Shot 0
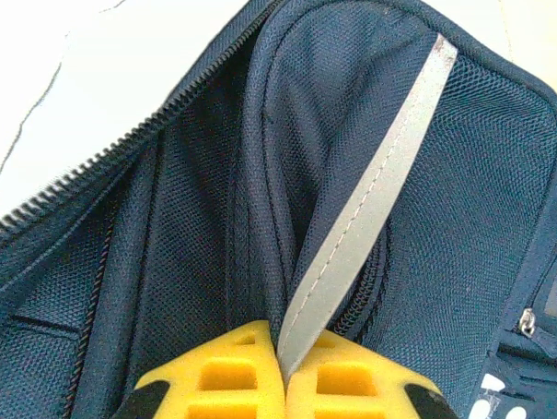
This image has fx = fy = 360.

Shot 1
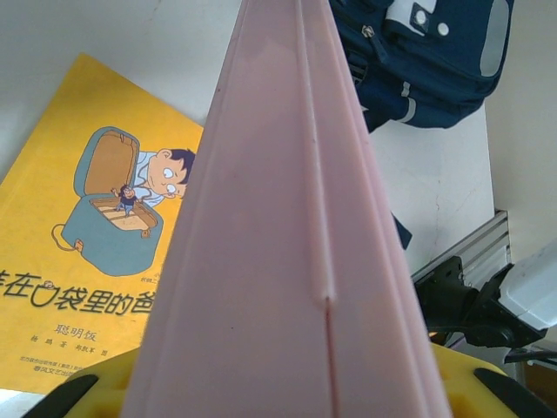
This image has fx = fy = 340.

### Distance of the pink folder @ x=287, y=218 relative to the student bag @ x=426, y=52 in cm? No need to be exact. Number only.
39

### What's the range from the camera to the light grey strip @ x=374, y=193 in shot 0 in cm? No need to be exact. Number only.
7

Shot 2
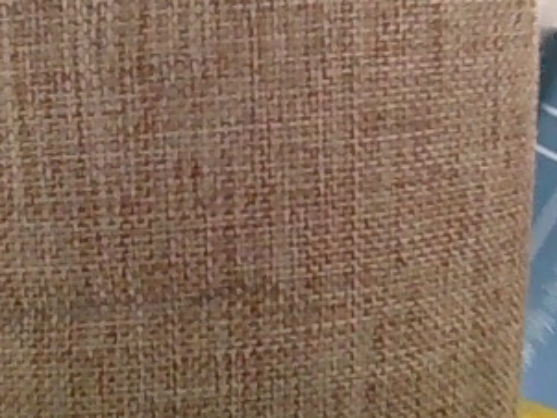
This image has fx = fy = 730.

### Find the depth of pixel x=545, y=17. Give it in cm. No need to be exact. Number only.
11

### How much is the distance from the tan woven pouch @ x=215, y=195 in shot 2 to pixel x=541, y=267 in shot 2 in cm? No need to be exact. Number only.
7

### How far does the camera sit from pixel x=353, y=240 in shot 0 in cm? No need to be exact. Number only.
7

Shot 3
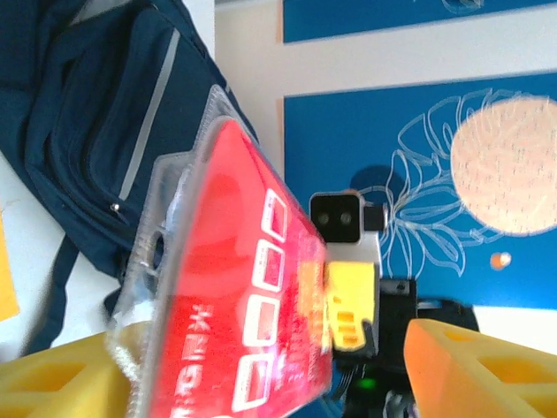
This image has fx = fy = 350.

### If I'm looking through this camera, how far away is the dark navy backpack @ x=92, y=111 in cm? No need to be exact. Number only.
33

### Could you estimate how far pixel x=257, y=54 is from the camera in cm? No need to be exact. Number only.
74

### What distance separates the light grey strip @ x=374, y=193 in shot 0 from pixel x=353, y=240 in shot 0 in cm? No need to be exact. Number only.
1

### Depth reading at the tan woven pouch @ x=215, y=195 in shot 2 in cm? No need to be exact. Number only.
6

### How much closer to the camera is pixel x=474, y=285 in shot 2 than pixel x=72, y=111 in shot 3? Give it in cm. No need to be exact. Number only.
25

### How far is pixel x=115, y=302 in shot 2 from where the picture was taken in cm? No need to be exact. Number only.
6

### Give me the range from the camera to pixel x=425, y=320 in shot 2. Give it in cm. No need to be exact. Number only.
6

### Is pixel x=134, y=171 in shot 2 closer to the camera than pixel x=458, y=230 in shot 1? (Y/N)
Y

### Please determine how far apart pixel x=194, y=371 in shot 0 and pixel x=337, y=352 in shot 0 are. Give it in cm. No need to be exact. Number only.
3

